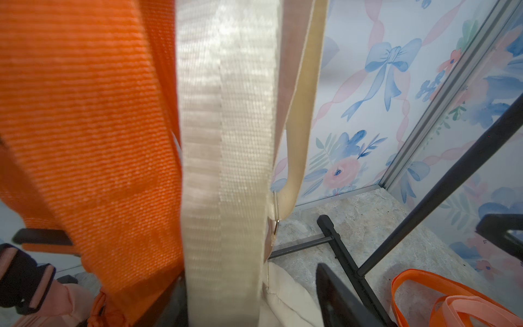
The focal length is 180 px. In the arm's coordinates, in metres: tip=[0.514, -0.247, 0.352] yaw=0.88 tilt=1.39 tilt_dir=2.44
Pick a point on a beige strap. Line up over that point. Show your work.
Beige strap: at (227, 32)
Going straight down, the gripper lands at: (258, 270)
Gap right in the image ≈ -0.016 m
Gap up in the image ≈ 0.014 m
Image right, in the arm's axes = (cos(yaw), sin(yaw)) = (cos(0.88), sin(0.88)) = (0.637, 0.771)
Image up, in the arm's axes = (-sin(yaw), cos(yaw)) = (-0.771, 0.637)
Move = gap right × image right + gap up × image up = -0.016 × (0.637, 0.771) + 0.014 × (-0.771, 0.637) = (-0.021, -0.003) m
Goal = tip + move = (0.514, -0.247) + (-0.021, -0.003) = (0.493, -0.250) m
Distance to move = √((-0.021)² + (-0.003)²) = 0.021 m
Lined up before the move (within 0.02 m)? 0.021 ≥ 0.02, so no
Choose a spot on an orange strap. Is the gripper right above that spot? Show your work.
Orange strap: at (91, 172)
Going straight down, the gripper lands at: (258, 270)
Gap right in the image ≈ -0.057 m
Gap up in the image ≈ -0.002 m
Image right, in the arm's axes = (cos(yaw), sin(yaw)) = (cos(0.88), sin(0.88)) = (0.637, 0.771)
Image up, in the arm's axes = (-sin(yaw), cos(yaw)) = (-0.771, 0.637)
Move = gap right × image right + gap up × image up = -0.057 × (0.637, 0.771) + (-0.002) × (-0.771, 0.637) = (-0.035, -0.045) m
Goal = tip + move = (0.514, -0.247) + (-0.035, -0.045) = (0.479, -0.292) m
Distance to move = √((-0.035)² + (-0.045)²) = 0.057 m
Lined up (within 0.02 m)? 0.057 ≥ 0.02, so no
